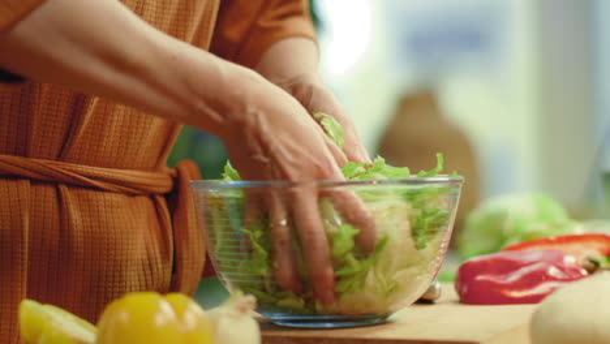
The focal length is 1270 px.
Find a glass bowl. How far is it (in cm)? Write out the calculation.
Position in the image: (355, 269)
Edge pixels: (206, 240), (446, 243)
Size in the image = sqrt((446 - 206)^2 + (243 - 240)^2) = 240 px
True size: about 18.3 cm
Distance = focal length * true size / size in the image = 1270 * 18.3 / 240 = 96.8 cm
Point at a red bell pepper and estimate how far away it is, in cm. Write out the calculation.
Position in the image: (515, 276)
Edge pixels: (455, 284), (583, 269)
Size in the image = sqrt((583 - 455)^2 + (284 - 269)^2) = 129 px
True size: about 12.0 cm
Distance = focal length * true size / size in the image = 1270 * 12.0 / 129 = 118.1 cm
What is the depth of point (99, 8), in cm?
85.6
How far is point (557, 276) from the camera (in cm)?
119.5
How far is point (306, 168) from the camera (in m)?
0.935
